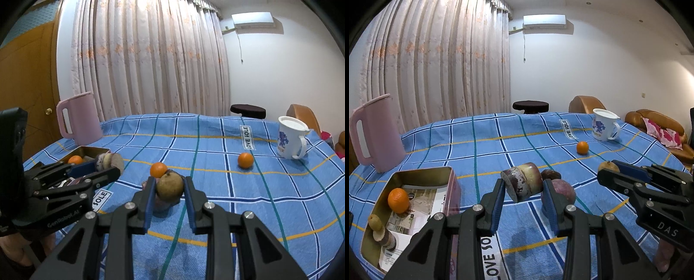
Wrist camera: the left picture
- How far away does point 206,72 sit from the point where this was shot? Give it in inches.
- Around 69.5 inches.
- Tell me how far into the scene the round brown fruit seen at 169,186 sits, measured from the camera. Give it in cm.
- Around 10.9 centimetres.
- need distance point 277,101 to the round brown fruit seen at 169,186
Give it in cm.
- Around 261.3 centimetres.
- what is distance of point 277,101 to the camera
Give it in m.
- Around 1.638 metres.
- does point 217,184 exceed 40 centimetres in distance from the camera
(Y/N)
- N.
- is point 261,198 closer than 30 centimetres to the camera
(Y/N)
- Y.
